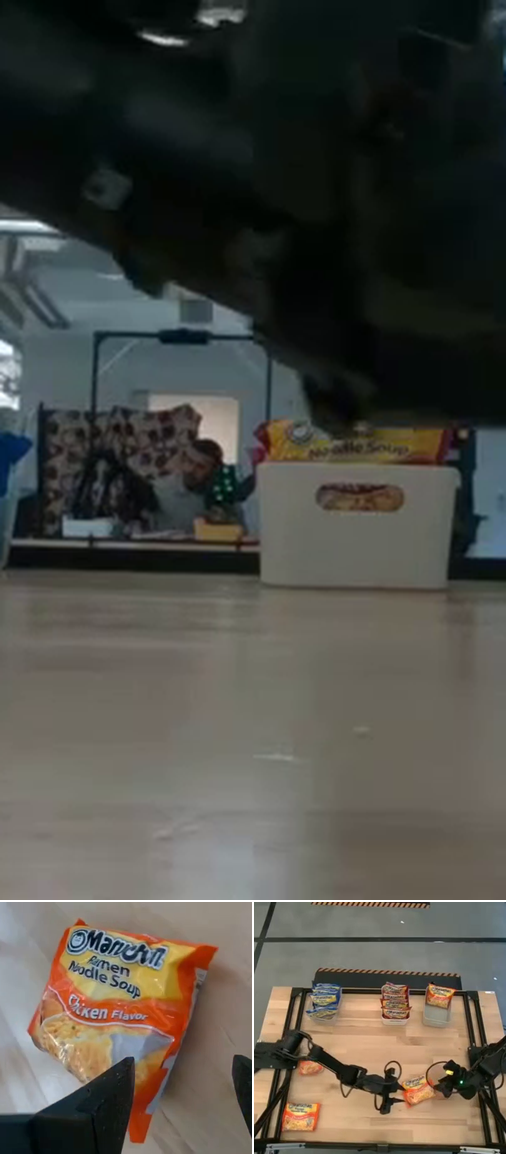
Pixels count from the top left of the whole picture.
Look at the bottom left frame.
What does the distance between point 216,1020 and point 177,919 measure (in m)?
0.077

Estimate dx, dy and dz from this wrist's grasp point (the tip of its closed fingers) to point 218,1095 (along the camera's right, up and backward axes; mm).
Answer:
(25, -21, -19)

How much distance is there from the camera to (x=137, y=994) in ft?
0.449

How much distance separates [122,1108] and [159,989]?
0.072 metres

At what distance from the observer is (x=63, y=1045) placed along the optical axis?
160 millimetres

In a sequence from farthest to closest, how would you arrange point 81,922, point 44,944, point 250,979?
point 44,944
point 81,922
point 250,979

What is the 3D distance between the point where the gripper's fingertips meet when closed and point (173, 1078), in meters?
0.042

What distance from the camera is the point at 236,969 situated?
0.124m

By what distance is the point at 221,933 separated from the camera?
5.19 inches

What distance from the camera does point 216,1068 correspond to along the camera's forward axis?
0.418 feet

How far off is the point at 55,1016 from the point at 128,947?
0.073m

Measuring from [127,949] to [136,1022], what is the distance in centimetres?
5.0

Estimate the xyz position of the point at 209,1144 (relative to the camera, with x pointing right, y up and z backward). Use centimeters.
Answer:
(4.8, -6.8, -12.7)

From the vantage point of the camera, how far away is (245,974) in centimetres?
12.0

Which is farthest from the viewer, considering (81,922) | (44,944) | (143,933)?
(44,944)

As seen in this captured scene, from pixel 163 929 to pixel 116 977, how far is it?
0.051 m

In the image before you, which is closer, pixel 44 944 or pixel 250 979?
pixel 250 979

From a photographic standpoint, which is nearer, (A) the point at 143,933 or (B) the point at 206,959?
(B) the point at 206,959

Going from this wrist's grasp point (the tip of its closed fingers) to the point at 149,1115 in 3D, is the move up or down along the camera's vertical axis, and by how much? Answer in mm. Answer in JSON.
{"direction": "down", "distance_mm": 30}

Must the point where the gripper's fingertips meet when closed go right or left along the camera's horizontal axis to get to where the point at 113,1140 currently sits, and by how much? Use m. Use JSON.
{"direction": "left", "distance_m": 0.032}

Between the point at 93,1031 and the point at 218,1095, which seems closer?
the point at 218,1095

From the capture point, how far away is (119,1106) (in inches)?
3.00

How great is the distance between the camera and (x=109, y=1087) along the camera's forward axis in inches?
2.91

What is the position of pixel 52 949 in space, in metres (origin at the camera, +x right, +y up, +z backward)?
(-0.074, 0.081, -0.248)

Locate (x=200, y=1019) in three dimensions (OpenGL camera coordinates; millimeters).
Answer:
(46, 5, -136)

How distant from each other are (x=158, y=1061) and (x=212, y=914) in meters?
0.098

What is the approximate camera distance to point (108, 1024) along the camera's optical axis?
0.144 metres
